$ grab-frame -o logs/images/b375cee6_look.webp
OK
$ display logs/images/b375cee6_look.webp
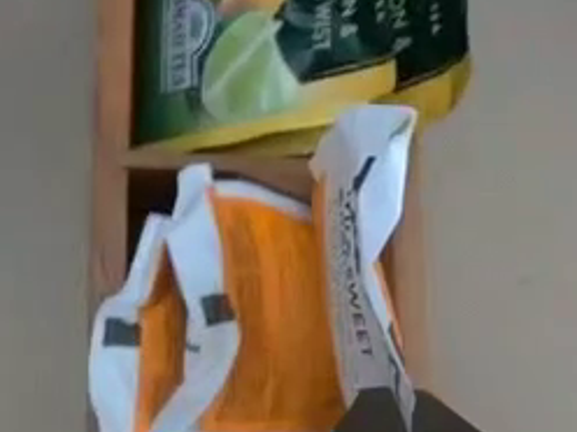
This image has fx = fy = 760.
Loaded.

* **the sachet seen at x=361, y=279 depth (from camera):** 11.6 cm.
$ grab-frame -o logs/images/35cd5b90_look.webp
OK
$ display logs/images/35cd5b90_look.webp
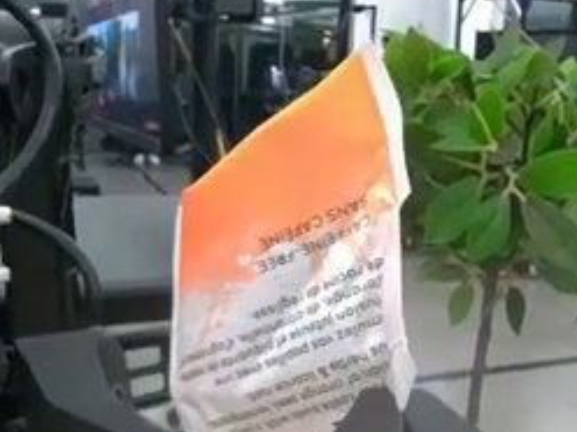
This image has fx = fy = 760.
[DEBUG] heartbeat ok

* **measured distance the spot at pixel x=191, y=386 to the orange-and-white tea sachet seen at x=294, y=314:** 2.6 cm.
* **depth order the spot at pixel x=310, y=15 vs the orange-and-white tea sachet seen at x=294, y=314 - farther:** The spot at pixel x=310, y=15.
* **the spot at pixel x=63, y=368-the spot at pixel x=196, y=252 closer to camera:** The spot at pixel x=196, y=252.
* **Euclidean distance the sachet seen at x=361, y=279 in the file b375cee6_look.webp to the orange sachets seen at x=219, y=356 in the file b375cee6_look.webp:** 4.9 cm.
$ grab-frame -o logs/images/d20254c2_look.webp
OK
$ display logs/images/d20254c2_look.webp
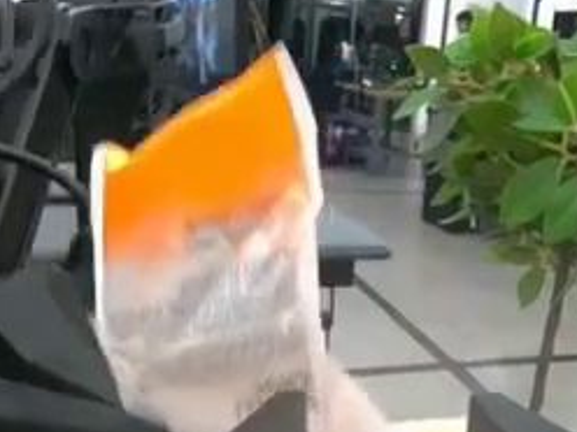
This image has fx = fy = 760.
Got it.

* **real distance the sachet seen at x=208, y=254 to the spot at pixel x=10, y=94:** 26.5 cm.
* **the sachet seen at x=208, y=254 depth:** 12.9 cm.
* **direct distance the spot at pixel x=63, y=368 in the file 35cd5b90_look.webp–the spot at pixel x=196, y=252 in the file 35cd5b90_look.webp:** 7.5 cm.
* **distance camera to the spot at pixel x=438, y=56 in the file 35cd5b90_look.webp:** 45.2 cm.
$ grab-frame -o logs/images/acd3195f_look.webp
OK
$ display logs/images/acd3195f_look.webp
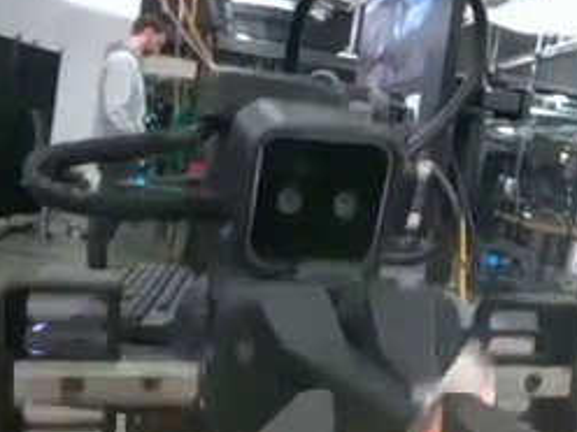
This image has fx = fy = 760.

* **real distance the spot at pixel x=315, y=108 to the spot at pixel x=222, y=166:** 3.6 cm.
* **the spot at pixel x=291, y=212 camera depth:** 23.7 cm.
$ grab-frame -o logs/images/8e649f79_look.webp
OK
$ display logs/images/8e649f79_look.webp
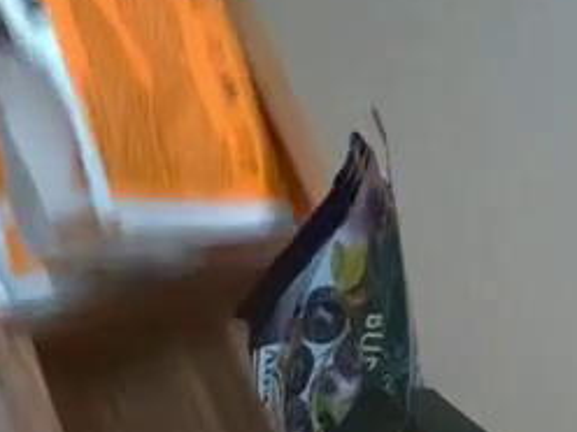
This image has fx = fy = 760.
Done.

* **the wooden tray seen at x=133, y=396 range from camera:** 17.9 cm.
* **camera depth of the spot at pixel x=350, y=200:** 12.9 cm.
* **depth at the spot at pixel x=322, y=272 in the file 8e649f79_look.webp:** 13.1 cm.
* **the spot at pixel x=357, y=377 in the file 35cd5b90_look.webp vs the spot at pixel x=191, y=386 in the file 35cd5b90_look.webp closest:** The spot at pixel x=357, y=377 in the file 35cd5b90_look.webp.
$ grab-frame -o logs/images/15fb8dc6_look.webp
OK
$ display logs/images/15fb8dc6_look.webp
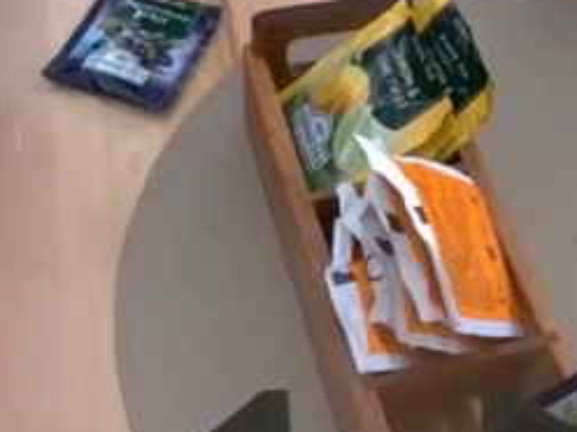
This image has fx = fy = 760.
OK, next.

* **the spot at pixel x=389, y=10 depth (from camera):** 32.0 cm.
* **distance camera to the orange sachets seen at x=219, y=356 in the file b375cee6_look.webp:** 15.3 cm.
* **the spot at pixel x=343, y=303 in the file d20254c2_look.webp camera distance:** 373.4 cm.
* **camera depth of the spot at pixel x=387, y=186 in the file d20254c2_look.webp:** 646.8 cm.
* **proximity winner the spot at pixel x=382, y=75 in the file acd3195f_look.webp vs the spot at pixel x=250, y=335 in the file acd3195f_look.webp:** The spot at pixel x=250, y=335 in the file acd3195f_look.webp.
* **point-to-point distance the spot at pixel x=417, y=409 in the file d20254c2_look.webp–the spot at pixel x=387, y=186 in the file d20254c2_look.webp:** 394.7 cm.
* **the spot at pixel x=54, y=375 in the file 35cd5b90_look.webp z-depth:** 18.1 cm.
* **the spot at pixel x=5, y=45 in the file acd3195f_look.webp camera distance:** 514.1 cm.
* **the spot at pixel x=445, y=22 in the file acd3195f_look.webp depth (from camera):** 89.0 cm.
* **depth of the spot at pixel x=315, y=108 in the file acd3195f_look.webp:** 24.9 cm.
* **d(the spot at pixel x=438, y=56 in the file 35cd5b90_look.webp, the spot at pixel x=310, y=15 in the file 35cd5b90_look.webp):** 524.5 cm.
